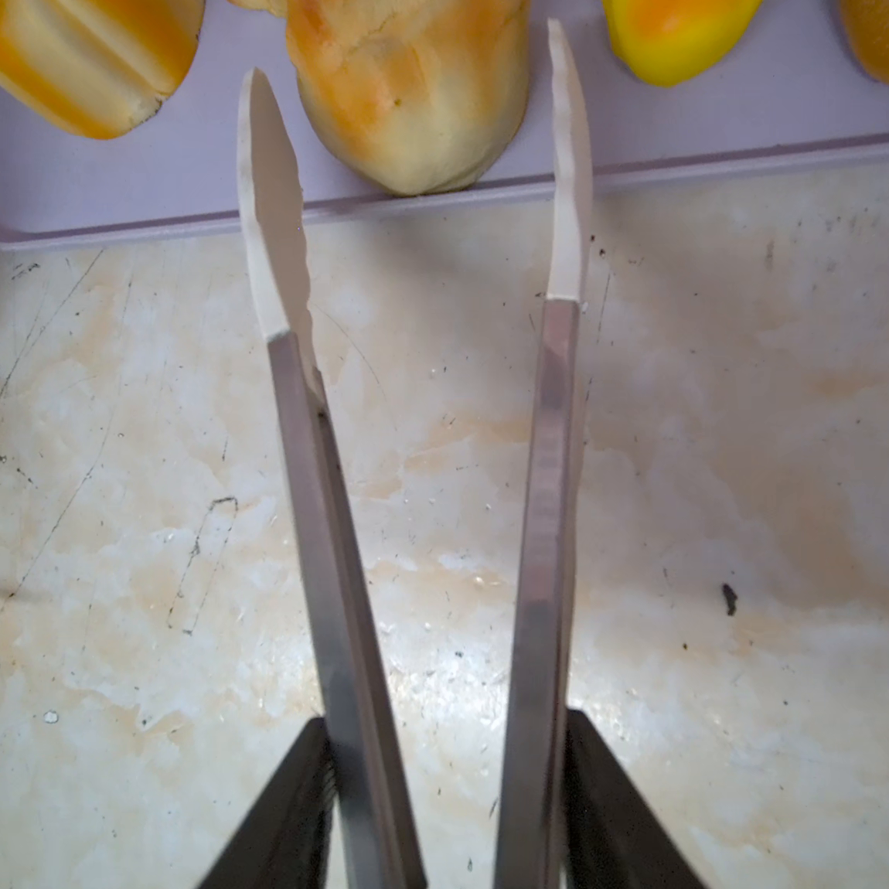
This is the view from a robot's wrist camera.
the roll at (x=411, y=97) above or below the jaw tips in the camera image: above
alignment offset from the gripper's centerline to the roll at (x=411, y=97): left: 0 inches / up: 4 inches
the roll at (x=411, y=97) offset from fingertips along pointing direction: 4 inches
